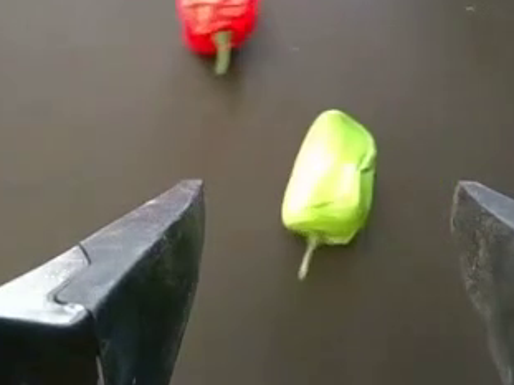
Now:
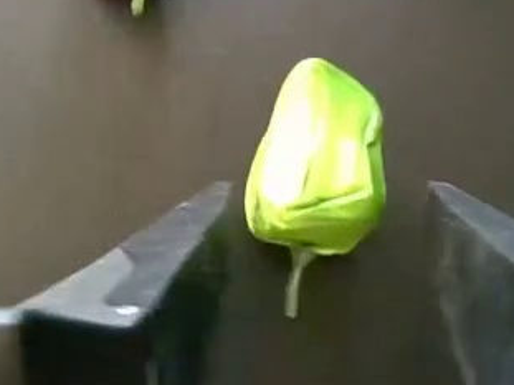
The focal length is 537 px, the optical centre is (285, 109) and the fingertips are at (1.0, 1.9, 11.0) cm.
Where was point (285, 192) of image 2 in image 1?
[299, 200]
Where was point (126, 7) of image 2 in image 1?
[214, 70]
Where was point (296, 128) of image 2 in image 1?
[314, 157]
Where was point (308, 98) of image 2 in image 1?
[325, 137]
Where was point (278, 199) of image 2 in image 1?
[295, 204]
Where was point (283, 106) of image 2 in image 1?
[308, 142]
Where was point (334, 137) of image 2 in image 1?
[339, 164]
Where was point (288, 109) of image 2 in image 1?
[311, 145]
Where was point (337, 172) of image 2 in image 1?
[338, 187]
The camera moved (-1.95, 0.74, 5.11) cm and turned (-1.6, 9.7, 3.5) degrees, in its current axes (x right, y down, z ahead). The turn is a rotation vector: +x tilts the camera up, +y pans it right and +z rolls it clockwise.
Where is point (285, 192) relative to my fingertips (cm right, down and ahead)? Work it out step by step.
Match in image 1: (299, 200)
Lens distortion: small
With the camera's turn undone = (299, 200) rotated by (1.6, -9.7, -3.5) degrees = (213, 187)
Parallax in x = 213 - 285 = -72 px
Pixels from centre = 213 - 285 = -72 px
Depth = (focal length * move right - pixels from centre * move ahead) / parallax = (537 * (-1.95) - (-72) * 5.11) / (-72) = (-1047.15 - (-367.92)) / (-72) = -679.23 / (-72) = 9.4 cm
Right of the camera = (x - centre x) * depth / focal length = (285 - 285) * 9.4 / 537 = 0.0 cm
Down from the camera = (y - centre y) * depth / focal length = (192 - 109) * 9.4 / 537 = 1.5 cm
Offset = (right, down, depth) - fingertips = (0.0, 1.5, 9.4) - (1.0, 1.9, 11.0) = (-1.0, -0.4, -1.6) cm
Would closing now pinch that exact spot? yes
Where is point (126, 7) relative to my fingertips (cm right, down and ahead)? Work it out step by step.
Match in image 1: (214, 70)
Lens distortion: small
With the camera's turn undone = (214, 70) rotated by (1.6, -9.7, -3.5) degrees = (115, 61)
Parallax in y = 61 - 7 = 54 px
Pixels from centre = 61 - 109 = -48 px
Depth = (focal length * move down - pixels from centre * move ahead) / parallax = (537 * 0.74 - (-48) * 5.11) / 54 = (397.38 - (-245.28)) / 54 = 642.66 / 54 = 11.9 cm
Right of the camera = (x - centre x) * depth / focal length = (126 - 285) * 11.9 / 537 = -3.5 cm
Down from the camera = (y - centre y) * depth / focal length = (7 - 109) * 11.9 / 537 = -2.3 cm
Offset = (right, down, depth) - fingertips = (-3.5, -2.3, 11.9) - (1.0, 1.9, 11.0) = (-4.5, -4.2, 0.9) cm
Would closing now pinch that exact spot? no
